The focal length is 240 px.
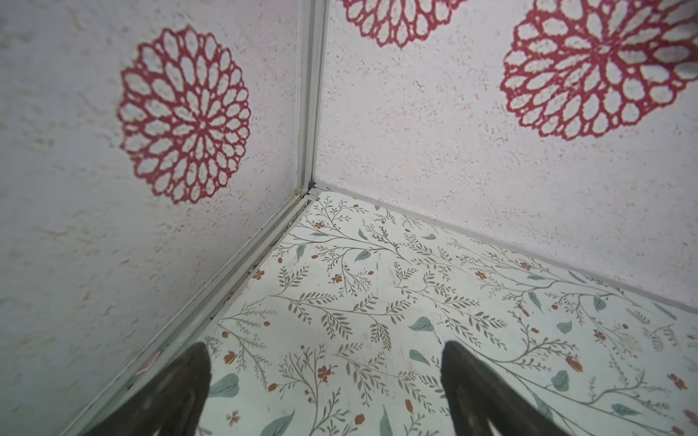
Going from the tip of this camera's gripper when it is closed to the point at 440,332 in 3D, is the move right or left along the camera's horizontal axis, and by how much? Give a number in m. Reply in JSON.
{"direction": "right", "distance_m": 0.135}

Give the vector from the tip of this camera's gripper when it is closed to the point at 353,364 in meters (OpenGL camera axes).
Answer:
(0.028, -0.095, -0.162)

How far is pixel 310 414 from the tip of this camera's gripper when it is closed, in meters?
0.172

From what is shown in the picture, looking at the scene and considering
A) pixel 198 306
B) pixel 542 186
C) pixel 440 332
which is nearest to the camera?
pixel 440 332

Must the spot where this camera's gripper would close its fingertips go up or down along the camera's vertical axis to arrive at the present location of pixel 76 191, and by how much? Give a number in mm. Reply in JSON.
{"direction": "up", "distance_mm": 68}

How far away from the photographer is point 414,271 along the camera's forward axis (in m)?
0.360

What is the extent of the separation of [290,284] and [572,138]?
1.486 feet

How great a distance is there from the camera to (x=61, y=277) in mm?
189

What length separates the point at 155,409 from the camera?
0.213ft

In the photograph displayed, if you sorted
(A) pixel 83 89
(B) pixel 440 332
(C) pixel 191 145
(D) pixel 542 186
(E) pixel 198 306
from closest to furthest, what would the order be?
(A) pixel 83 89
(C) pixel 191 145
(B) pixel 440 332
(E) pixel 198 306
(D) pixel 542 186

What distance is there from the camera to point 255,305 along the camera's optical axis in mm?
295

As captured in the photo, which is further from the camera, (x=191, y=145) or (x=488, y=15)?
(x=488, y=15)

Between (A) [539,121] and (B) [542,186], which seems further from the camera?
(B) [542,186]

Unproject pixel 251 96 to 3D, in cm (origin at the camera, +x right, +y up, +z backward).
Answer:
(-10.3, 15.1, -32.9)

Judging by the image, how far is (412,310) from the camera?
312 mm

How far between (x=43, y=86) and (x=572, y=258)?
0.689m

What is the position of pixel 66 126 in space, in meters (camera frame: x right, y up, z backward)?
(-0.179, 0.057, -0.166)

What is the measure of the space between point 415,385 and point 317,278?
0.158m

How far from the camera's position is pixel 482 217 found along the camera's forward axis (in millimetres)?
458

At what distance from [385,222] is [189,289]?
0.316 m

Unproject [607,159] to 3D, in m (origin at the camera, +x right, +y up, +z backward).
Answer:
(0.408, 0.077, -0.355)

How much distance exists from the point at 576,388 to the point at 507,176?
282 millimetres

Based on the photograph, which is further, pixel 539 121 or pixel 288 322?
pixel 539 121

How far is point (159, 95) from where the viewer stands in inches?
8.56

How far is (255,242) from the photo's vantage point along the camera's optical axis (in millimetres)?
406

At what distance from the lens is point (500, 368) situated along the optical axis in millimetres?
268

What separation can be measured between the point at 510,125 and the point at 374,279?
30.9 cm
